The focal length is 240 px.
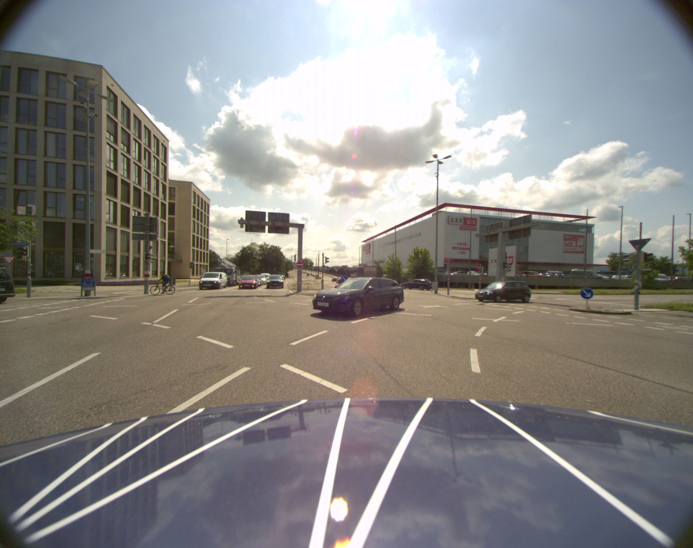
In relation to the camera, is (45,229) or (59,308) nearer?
(59,308)

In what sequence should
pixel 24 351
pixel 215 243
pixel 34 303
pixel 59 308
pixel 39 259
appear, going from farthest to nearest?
pixel 215 243 > pixel 39 259 > pixel 34 303 > pixel 59 308 > pixel 24 351

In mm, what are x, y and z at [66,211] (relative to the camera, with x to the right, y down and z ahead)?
(-34045, -7832, 29413)

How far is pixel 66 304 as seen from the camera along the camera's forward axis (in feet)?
42.8

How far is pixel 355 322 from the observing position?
333 inches

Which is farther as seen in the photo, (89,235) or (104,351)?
(89,235)

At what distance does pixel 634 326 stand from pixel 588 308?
4451mm

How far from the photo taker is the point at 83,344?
5761 millimetres

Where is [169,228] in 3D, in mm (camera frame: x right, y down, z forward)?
(-41437, -11141, 56616)

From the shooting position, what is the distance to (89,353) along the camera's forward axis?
5089 millimetres

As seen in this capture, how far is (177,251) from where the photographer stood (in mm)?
57010

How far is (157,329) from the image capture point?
727cm

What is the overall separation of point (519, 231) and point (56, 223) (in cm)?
4949

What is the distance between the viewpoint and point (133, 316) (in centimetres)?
938

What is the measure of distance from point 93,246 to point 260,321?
117ft

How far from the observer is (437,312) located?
11256mm

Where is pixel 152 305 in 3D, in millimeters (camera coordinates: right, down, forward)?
(-10116, 1477, 12594)

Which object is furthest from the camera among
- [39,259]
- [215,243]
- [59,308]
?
[215,243]

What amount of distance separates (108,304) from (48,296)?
422 inches

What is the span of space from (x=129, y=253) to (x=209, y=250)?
37.3m

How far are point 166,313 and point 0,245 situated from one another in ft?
76.2

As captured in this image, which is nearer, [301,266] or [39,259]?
[301,266]

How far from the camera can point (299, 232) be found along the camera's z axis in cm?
2075
